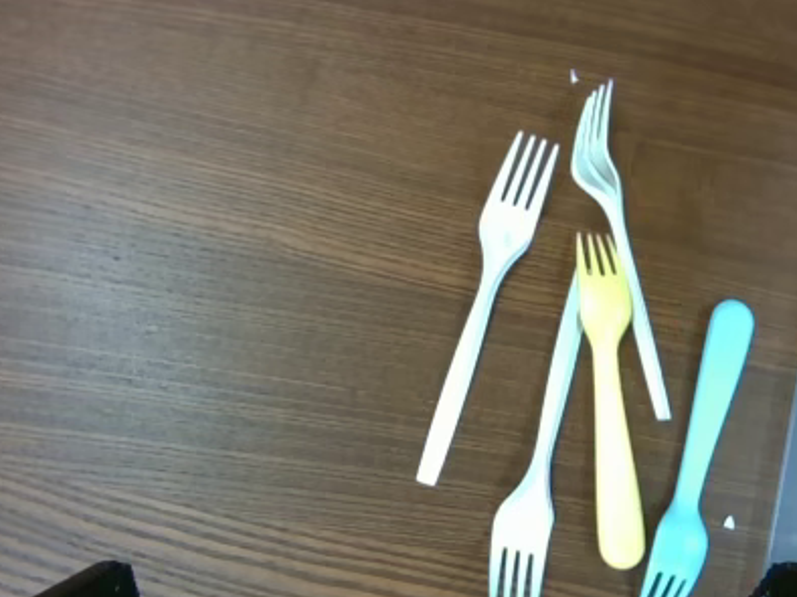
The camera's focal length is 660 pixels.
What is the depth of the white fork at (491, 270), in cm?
32.1
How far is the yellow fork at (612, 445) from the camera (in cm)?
31.0
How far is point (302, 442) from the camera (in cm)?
29.8
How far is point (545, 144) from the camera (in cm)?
32.6
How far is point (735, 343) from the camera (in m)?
0.316
